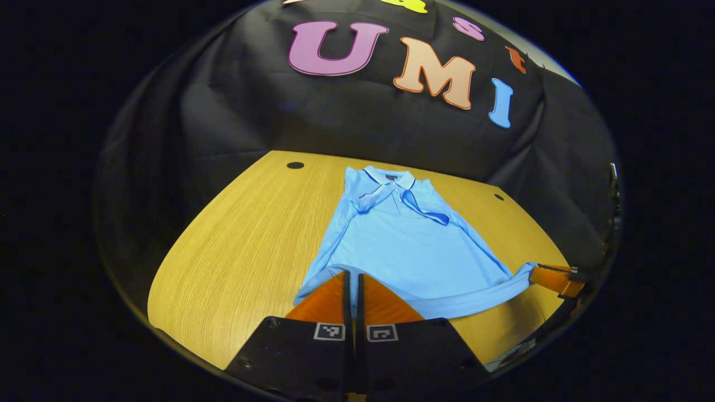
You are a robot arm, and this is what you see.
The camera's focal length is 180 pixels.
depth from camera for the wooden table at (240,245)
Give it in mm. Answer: 225
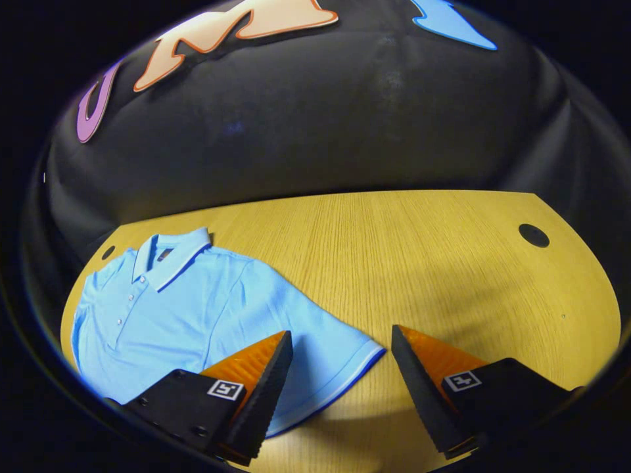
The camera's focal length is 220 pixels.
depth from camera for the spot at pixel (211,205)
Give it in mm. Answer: 362
